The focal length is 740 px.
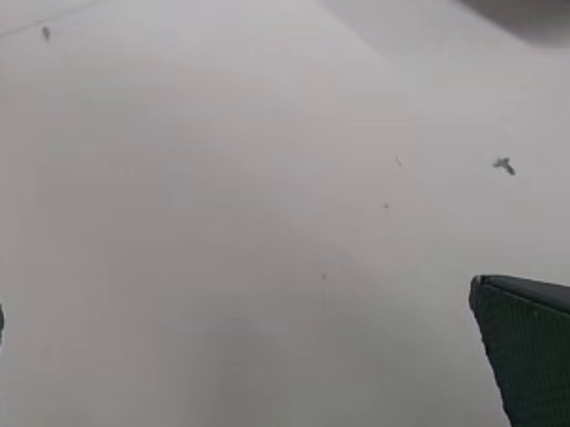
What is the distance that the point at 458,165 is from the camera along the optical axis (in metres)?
0.28

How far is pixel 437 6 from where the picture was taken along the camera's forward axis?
37.1cm

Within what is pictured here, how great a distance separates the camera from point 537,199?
26.6 centimetres

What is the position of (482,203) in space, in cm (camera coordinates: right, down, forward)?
(6.5, -0.3, 26.3)

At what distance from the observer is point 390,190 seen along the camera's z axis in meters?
0.26

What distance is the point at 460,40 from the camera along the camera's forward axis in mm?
348

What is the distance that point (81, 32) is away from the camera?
0.33m

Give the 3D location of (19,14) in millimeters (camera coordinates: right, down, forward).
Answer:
(-123, -93, 336)

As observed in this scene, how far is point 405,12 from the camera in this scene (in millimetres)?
364

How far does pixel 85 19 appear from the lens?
1.101 feet

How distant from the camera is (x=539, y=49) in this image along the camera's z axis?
34.8 centimetres
